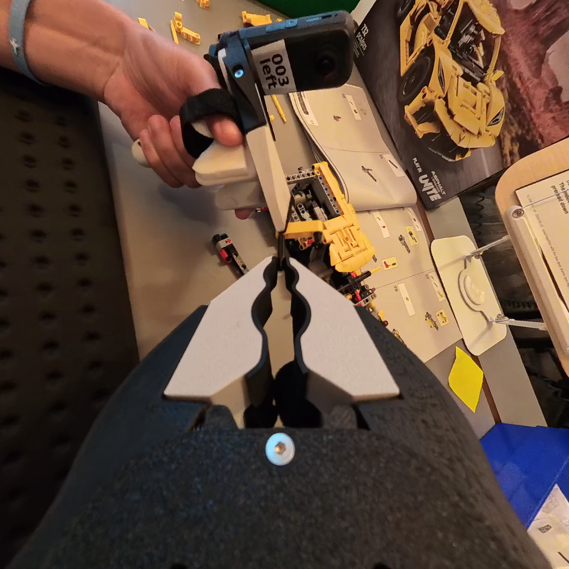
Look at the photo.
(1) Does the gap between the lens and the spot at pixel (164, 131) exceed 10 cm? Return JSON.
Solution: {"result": true}
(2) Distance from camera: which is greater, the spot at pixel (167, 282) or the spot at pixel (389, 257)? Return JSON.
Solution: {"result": "spot at pixel (389, 257)"}
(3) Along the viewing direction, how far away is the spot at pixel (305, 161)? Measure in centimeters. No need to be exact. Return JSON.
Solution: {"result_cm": 36}
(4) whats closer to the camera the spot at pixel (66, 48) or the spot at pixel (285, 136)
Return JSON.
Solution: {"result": "spot at pixel (66, 48)"}
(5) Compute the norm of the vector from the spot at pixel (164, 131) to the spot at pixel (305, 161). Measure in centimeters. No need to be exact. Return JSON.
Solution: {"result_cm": 23}
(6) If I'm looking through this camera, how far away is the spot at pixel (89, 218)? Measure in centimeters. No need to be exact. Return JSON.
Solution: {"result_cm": 20}
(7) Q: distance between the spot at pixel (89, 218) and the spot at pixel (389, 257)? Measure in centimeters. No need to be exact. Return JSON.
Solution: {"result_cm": 38}
